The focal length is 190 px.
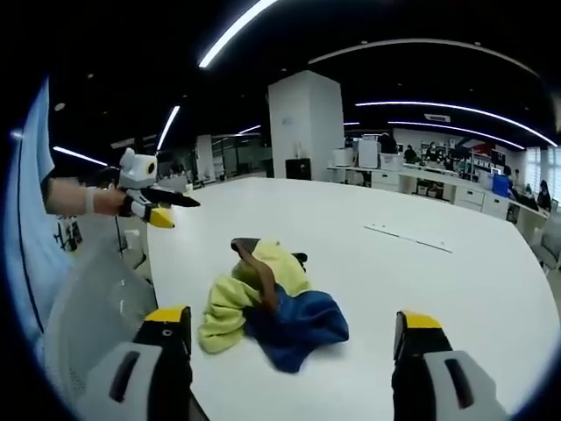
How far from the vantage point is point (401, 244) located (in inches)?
16.28

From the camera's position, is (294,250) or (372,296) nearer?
(372,296)

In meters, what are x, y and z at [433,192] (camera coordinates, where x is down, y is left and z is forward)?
(-0.815, -3.613, 3.575)

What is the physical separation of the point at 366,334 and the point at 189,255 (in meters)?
0.46

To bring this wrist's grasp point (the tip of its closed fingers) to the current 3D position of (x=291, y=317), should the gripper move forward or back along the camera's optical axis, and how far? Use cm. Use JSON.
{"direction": "forward", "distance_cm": 7.5}

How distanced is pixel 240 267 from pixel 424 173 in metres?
2.85

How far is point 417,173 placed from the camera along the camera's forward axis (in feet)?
6.75

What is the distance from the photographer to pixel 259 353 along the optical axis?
7.89 inches

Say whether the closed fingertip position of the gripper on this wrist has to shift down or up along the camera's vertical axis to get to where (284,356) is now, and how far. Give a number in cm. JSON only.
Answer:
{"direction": "down", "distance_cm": 10.3}

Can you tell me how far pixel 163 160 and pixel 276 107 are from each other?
3.92m

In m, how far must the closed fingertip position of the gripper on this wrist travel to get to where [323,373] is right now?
0.13

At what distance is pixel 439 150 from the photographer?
3654 mm

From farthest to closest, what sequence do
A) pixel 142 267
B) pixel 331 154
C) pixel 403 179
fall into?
1. pixel 331 154
2. pixel 403 179
3. pixel 142 267

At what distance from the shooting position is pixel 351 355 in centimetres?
18.1

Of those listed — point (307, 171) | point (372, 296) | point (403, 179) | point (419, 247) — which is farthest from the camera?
point (307, 171)

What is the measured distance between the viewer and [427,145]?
4071mm

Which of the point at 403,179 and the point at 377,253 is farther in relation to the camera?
the point at 403,179

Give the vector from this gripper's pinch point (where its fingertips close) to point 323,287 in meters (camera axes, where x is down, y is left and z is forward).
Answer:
(0.055, -0.048, 0.183)

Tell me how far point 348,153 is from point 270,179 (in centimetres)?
155.4

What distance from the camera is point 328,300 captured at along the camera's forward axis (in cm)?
22.0

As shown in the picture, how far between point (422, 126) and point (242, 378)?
6430 mm

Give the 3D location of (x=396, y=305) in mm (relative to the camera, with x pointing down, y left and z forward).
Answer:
(129, -171, 240)

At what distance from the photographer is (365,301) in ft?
0.87

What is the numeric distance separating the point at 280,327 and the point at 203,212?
2.478 feet

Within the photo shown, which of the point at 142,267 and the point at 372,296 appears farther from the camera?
the point at 142,267

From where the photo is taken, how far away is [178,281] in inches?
13.48

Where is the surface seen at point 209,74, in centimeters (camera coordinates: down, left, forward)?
(-258.5, 137.1, 218.4)
